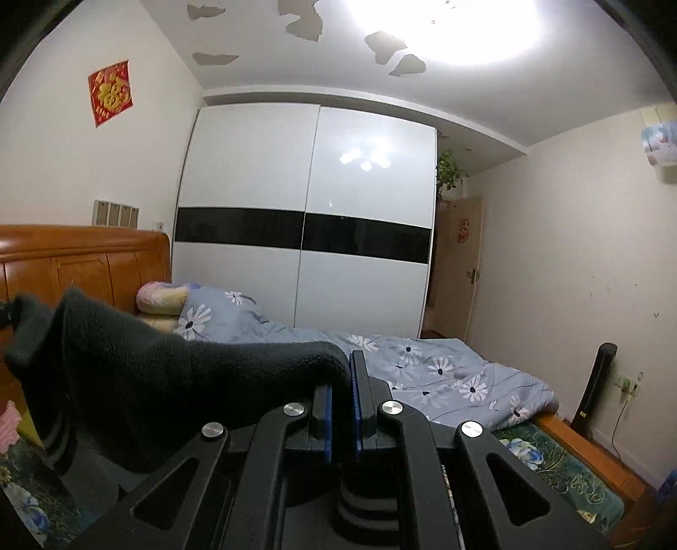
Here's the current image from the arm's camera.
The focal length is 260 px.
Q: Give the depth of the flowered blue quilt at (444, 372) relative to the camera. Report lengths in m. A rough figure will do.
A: About 1.11 m
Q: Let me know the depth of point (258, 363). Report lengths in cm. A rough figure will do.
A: About 10 cm
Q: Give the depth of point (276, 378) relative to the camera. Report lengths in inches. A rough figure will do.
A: About 4 in
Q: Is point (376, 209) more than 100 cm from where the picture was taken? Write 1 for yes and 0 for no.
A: 1
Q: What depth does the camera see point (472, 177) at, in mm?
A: About 2816 mm
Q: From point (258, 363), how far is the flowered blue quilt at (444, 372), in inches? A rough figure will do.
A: About 48 in
